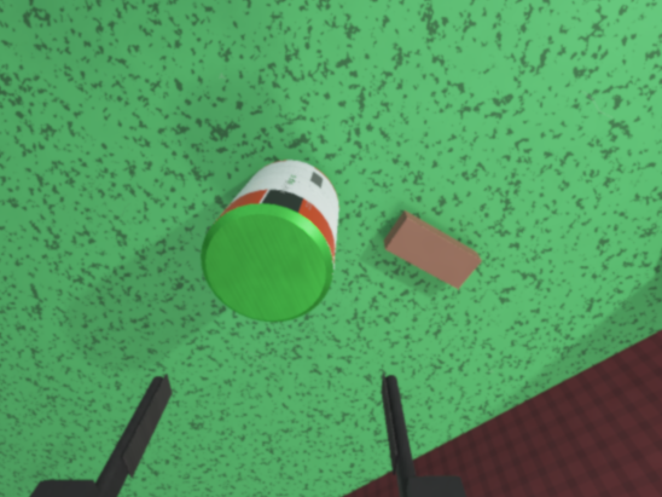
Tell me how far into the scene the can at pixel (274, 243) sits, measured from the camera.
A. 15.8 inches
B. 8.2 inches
B
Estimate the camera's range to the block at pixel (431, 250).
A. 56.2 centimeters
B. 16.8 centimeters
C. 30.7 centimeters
C
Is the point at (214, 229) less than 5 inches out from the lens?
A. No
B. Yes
A
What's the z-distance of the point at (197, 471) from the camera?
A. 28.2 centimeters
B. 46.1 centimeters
B
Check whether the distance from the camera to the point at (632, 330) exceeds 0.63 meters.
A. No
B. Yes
A
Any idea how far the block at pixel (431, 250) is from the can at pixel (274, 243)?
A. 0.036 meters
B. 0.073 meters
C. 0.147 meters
C
